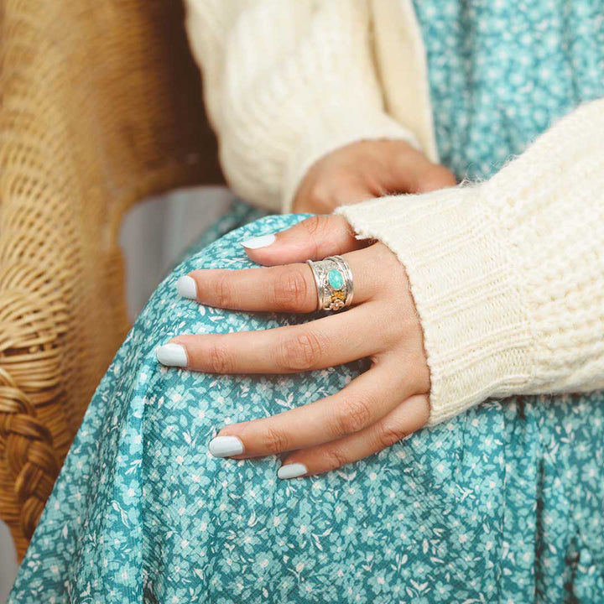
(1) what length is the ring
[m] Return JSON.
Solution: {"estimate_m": 0.020}
